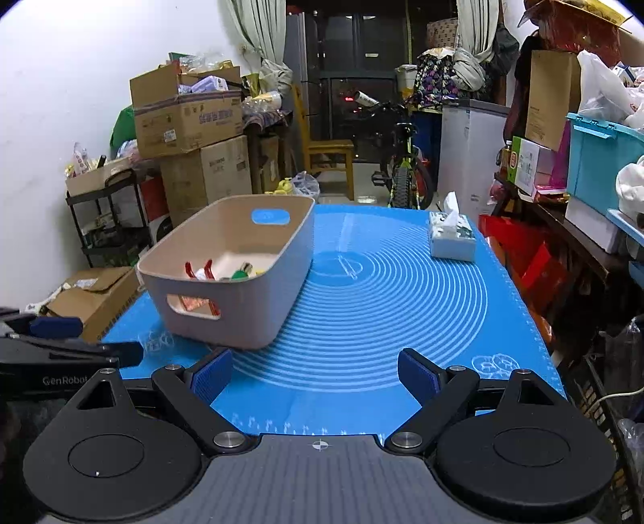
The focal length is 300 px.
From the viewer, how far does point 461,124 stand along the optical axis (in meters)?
1.41

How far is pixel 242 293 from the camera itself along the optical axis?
1.031ft

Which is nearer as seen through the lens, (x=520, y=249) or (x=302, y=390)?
(x=302, y=390)

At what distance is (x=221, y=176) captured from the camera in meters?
1.20

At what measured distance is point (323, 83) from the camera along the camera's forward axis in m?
2.78

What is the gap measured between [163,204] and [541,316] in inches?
61.64

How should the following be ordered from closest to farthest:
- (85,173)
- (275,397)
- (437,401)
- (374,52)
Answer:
1. (437,401)
2. (275,397)
3. (85,173)
4. (374,52)

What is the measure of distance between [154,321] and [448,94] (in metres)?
2.28

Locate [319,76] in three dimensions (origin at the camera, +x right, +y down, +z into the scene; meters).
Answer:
(-0.005, -2.218, 2.671)

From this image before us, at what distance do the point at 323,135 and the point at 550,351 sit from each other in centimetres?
307.0

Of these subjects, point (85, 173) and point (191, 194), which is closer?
point (85, 173)

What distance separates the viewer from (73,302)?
816 mm

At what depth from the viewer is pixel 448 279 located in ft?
1.64

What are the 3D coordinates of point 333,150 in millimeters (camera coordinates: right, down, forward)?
(100, -983, 2058)

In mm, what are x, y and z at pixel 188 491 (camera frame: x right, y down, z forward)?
(-23, 36, 40)

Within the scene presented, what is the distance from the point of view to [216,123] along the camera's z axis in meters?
1.09

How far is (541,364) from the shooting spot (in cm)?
31.9

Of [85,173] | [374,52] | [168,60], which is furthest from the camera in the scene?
[374,52]

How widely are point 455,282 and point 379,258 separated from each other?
0.499ft

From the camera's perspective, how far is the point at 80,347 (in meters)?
0.13

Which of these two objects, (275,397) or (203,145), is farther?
(203,145)

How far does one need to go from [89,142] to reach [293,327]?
146.5 centimetres

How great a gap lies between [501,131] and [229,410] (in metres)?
1.70
